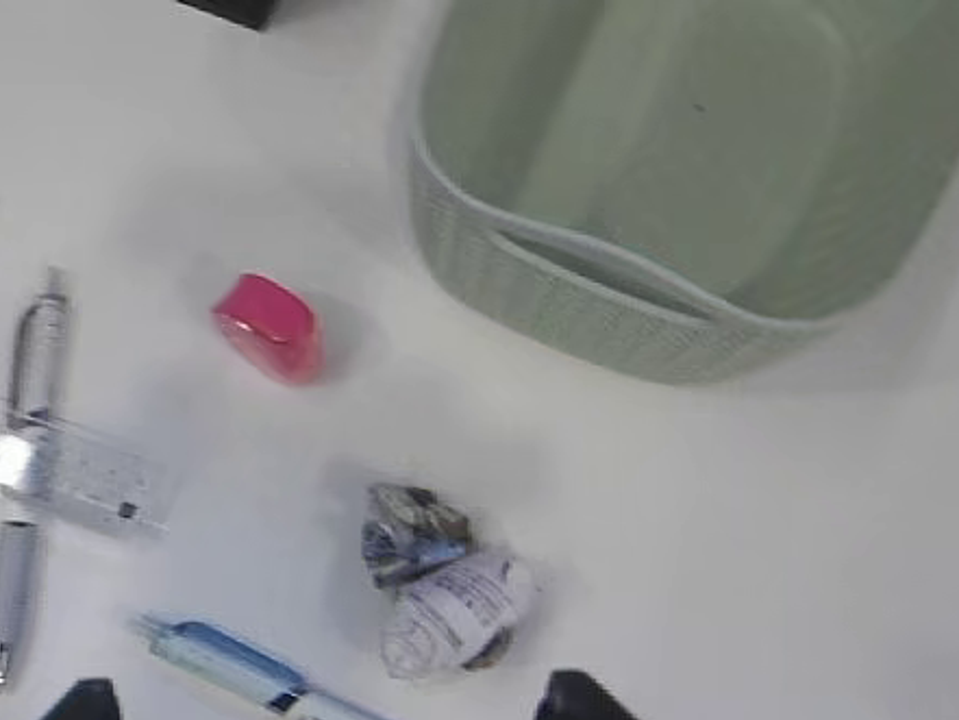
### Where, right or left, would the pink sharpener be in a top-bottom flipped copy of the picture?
left

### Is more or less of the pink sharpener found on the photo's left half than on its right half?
more

